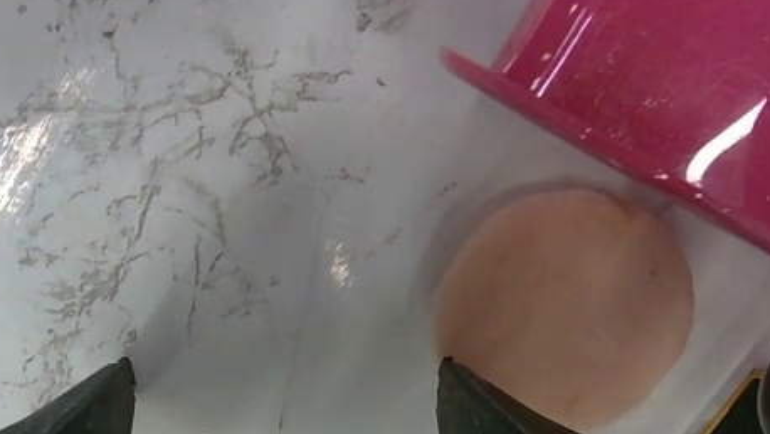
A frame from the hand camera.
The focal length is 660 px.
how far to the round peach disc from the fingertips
Distance is 6.9 centimetres.
